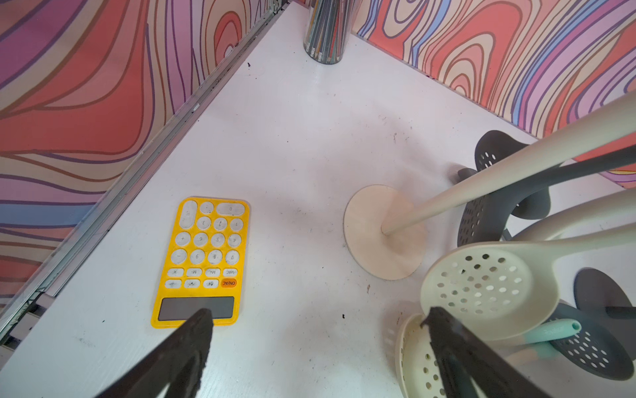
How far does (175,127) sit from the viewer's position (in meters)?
0.355

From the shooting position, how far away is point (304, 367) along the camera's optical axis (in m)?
0.259

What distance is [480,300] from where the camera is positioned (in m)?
0.202

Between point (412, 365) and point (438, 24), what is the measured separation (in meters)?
0.577

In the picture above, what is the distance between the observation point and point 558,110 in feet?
1.681

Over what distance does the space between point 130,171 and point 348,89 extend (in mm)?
386

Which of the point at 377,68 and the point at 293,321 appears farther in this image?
the point at 377,68

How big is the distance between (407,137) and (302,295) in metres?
0.332

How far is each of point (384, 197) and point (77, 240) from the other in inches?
16.32

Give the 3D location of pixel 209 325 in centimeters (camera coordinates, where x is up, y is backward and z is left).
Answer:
(-5.2, -9.5, 4.7)

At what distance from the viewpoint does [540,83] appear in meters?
0.485

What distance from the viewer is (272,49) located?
420 millimetres

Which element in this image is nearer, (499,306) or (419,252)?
(499,306)

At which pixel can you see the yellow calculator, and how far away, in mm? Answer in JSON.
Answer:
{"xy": [203, 262], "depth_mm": 261}

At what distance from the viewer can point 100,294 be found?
0.767ft

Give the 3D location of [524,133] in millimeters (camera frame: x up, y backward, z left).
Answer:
(141, -534, -494)

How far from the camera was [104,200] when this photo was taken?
0.298m

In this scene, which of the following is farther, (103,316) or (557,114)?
(557,114)
